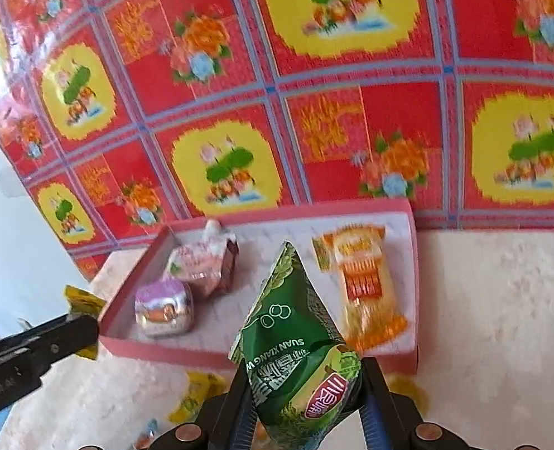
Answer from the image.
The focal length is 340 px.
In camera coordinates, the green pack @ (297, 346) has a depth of 10.0 cm.
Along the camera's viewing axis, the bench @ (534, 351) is 17.1 cm out.
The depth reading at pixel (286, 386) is 9.5 cm.
